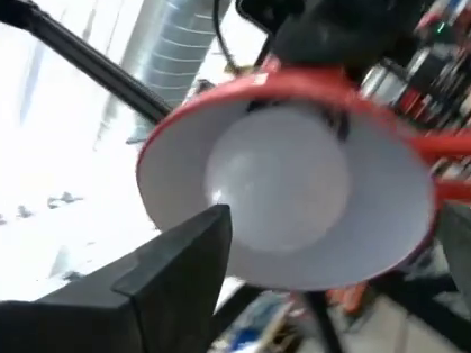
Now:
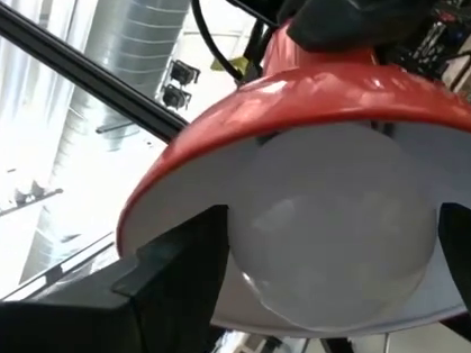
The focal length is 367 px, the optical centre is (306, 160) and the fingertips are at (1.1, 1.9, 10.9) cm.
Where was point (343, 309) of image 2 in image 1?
[277, 237]
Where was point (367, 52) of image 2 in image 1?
[337, 66]
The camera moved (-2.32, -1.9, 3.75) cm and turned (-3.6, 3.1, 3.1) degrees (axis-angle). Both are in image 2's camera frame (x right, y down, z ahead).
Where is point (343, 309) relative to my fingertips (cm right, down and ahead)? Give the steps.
Same point in image 1: (277, 237)
Lens distortion: small
Without the rotation = (277, 237) rotated by (3.6, -3.1, -3.1) degrees = (261, 216)
Parallax in y = 216 − 309 = -93 px
Pixels from centre = 216 − 160 = 56 px
Depth = (focal length × move down − pixels from centre × move ahead) ÷ parallax = (367 × (-1.9) − 56 × 3.75) ÷ (-93) = (-697.3 − 210) ÷ (-93) = -907.3 ÷ (-93) = 9.8 cm
Right of the camera = (x − centre x) × depth ÷ focal length = (343 − 306) × 9.8 ÷ 367 = 1.0 cm
Down from the camera = (y − centre y) × depth ÷ focal length = (309 − 160) × 9.8 ÷ 367 = 4.0 cm
From the fingertips = (right, down, depth) − fingertips = (1.0, 4.0, 9.8) − (1.1, 1.9, 10.9) = (-0.1, 2.1, -1.1) cm
Is that point where the fingertips would close? maybe
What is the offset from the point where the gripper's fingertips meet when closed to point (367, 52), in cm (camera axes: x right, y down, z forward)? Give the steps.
Same point in image 1: (337, 66)
Lens distortion: small
Without the rotation = (337, 66) rotated by (3.6, -3.1, -3.1) degrees = (312, 40)
Parallax in x = 312 − 367 = -55 px
Pixels from centre = 312 − 306 = 6 px
Depth = (focal length × move right − pixels from centre × move ahead) ÷ parallax = (367 × (-2.32) − 6 × 3.75) ÷ (-55) = (-851.44 − 22.5) ÷ (-55) = -873.94 ÷ (-55) = 15.9 cm
Right of the camera = (x − centre x) × depth ÷ focal length = (367 − 306) × 15.9 ÷ 367 = 2.6 cm
Down from the camera = (y − centre y) × depth ÷ focal length = (52 − 160) × 15.9 ÷ 367 = -4.7 cm
From the fingertips = (right, down, depth) − fingertips = (2.6, -4.7, 15.9) − (1.1, 1.9, 10.9) = (1.5, -6.6, 5.0) cm
Is that point where the fingertips would close? no
